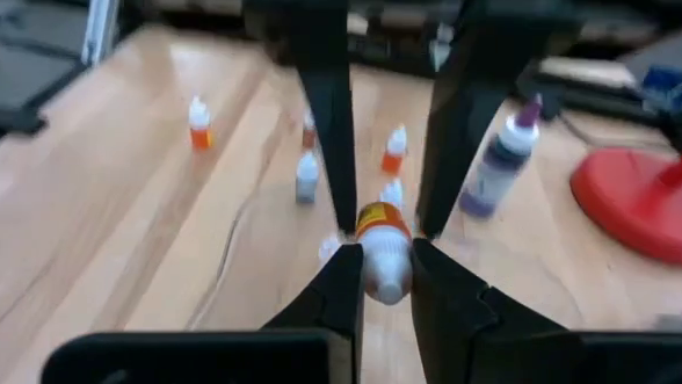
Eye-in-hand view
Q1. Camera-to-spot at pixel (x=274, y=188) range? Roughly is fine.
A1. Maybe 14 in.

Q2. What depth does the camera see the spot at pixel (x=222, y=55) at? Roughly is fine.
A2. The spot at pixel (x=222, y=55) sits about 19 in away.

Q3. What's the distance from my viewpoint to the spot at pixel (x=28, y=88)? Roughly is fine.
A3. The camera is 16 in from the spot at pixel (x=28, y=88).

